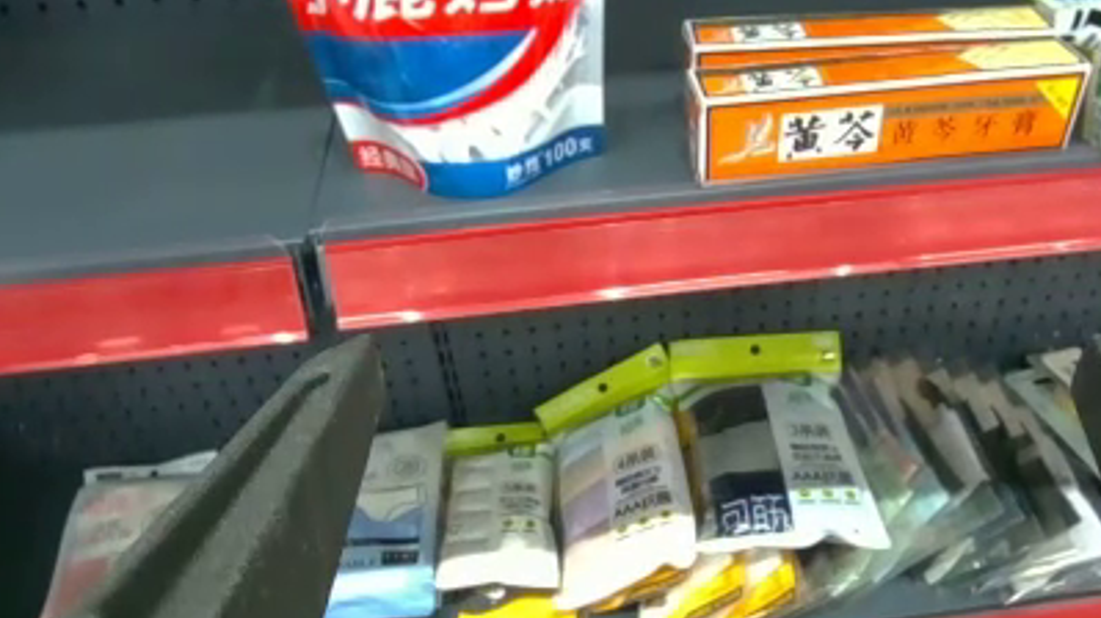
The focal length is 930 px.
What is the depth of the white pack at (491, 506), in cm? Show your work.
Real span ≈ 8.6 cm
Edges: (448, 506), (550, 506)
Apparent span = 550 - 448 = 102 px
Distance = focal length · real span / apparent span = 930 · 8.6 / 102 = 78.4 cm
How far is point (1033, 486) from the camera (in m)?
0.784
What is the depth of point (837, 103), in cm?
41.3
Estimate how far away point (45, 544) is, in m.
0.820
